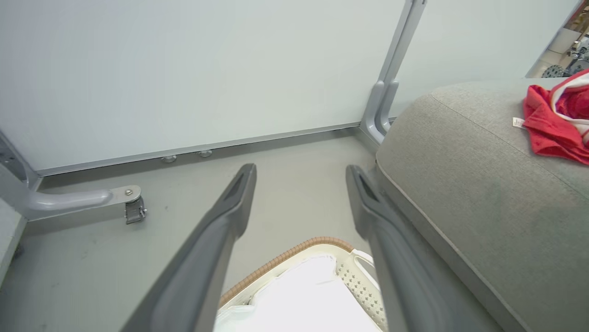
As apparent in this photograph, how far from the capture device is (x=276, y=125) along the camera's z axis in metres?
0.689

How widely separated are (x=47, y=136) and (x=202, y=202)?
1.163 feet

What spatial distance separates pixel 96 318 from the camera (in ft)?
1.219

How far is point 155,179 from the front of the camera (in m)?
0.613

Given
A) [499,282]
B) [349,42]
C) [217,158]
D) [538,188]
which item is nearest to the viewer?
[538,188]

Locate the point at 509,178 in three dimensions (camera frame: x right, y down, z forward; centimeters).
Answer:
(34.5, 3.2, 35.4)

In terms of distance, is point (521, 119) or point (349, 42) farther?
point (349, 42)

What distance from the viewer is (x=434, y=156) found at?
455 mm

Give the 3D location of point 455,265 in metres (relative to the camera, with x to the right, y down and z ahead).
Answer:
(0.338, 0.229, 0.469)

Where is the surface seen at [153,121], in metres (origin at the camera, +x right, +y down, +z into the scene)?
(-0.340, -0.089, 0.524)

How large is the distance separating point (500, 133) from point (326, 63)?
1.383 feet

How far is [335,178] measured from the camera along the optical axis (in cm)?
70.8

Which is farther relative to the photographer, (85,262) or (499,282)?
(85,262)

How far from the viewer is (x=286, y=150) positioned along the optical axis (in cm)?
77.5

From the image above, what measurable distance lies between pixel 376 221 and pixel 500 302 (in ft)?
1.686

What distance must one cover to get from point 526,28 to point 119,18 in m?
1.368

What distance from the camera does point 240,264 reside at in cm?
47.6

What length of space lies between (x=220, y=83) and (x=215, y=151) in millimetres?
261

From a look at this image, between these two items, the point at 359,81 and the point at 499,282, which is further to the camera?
the point at 359,81

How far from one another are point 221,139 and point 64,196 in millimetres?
357

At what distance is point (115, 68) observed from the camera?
0.425 meters

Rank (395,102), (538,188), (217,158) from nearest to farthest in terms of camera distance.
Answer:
(538,188)
(217,158)
(395,102)

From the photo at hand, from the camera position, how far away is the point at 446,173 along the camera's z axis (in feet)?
1.433
